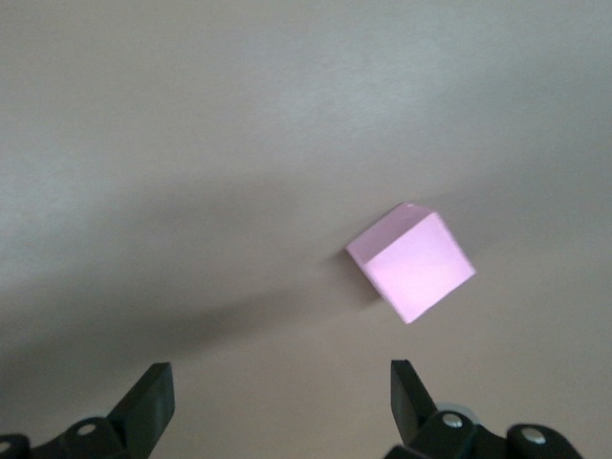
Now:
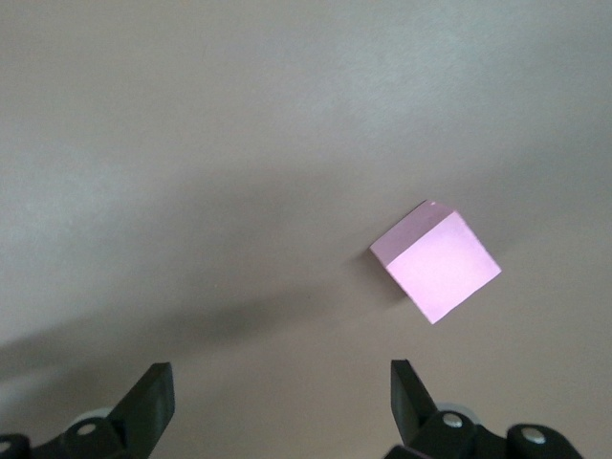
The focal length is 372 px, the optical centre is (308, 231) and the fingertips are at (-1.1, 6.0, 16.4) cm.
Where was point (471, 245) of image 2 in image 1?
[448, 246]
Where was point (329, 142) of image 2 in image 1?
[310, 140]
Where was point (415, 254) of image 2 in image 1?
[392, 254]
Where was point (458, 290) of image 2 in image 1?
[435, 289]
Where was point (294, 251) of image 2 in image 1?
[269, 250]
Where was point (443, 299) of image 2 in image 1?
[419, 299]
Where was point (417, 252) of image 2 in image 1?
[394, 253]
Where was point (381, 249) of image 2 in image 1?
[357, 249]
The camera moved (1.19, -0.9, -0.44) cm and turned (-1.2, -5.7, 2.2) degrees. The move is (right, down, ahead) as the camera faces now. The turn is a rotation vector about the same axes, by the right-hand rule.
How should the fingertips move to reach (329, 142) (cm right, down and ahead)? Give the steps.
In image 1: (310, 140)
Lens distortion: small
With the camera's turn undone = (310, 140) rotated by (1.2, 5.7, -2.2) degrees = (344, 130)
Disparity in x = 344 − 329 = 15 px
Pixels from centre = 344 − 308 = 36 px
Depth = (focal length × move right − pixels from centre × move ahead) ÷ disparity = (372 × 1.19 − 36 × (-0.44)) ÷ 15 = (442.68 − (-15.84)) ÷ 15 = 458.52 ÷ 15 = 30.6 cm
Right of the camera = (x − centre x) × depth ÷ focal length = (329 − 308) × 30.6 ÷ 372 = 1.7 cm
Down from the camera = (y − centre y) × depth ÷ focal length = (142 − 231) × 30.6 ÷ 372 = -7.3 cm
Offset = (right, down, depth) − fingertips = (1.7, -7.3, 30.6) − (-1.1, 6.0, 16.4) = (2.8, -13.3, 14.2) cm
Between the fingers? no
